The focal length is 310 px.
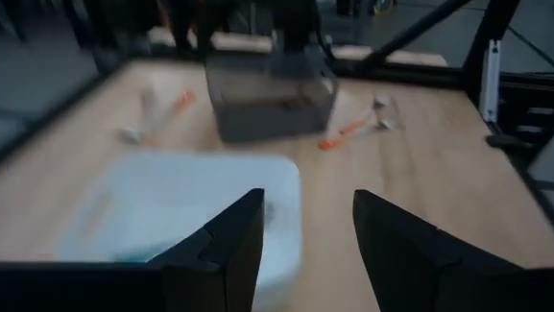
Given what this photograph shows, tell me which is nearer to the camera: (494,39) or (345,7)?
(494,39)

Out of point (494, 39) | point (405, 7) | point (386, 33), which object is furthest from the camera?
point (405, 7)

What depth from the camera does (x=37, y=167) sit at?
42.9 centimetres

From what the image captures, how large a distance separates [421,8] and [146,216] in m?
4.272

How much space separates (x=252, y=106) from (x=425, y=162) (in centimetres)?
27.0

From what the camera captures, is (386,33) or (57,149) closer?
(57,149)

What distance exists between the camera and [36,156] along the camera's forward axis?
0.447m

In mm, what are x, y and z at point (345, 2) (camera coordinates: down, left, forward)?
(-1578, -701, 3143)

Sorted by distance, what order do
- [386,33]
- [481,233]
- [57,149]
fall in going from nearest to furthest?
1. [481,233]
2. [57,149]
3. [386,33]

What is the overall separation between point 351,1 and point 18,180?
3349 millimetres

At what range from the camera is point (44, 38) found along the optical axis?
2.905 m

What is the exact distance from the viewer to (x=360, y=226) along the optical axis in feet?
0.318

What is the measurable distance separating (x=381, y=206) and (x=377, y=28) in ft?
11.297

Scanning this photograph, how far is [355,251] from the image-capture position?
341 millimetres

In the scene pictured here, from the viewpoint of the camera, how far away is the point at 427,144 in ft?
1.614

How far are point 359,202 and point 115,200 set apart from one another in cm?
31.5

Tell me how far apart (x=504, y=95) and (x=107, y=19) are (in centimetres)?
286.8

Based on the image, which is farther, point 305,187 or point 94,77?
point 94,77

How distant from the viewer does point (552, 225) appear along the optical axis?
1.224 feet

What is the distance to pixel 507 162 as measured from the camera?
46.1cm

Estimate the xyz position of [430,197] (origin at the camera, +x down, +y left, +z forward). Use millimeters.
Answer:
(54, -203, 404)

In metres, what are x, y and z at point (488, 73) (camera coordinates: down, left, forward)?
(-0.153, -0.392, 0.560)

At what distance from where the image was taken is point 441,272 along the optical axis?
0.190ft
